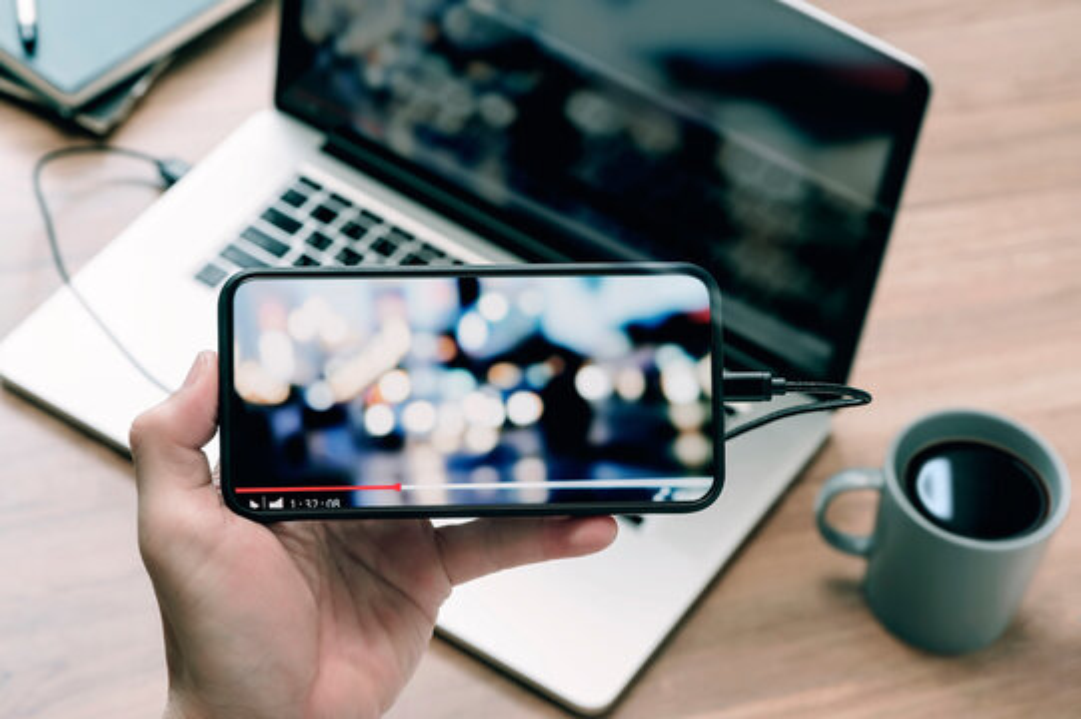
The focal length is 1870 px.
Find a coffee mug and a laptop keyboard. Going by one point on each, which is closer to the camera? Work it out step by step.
Coffee mug: at (954, 526), depth ~ 73.3 cm
Laptop keyboard: at (318, 236), depth ~ 85.3 cm
Compare the depths: 73.3 < 85.3
Answer: coffee mug
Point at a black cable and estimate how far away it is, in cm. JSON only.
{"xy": [168, 180], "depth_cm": 89.1}
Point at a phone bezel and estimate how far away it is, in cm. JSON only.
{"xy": [466, 510], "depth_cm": 67.0}
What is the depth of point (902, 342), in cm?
85.8
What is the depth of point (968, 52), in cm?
97.5
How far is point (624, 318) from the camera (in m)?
0.678
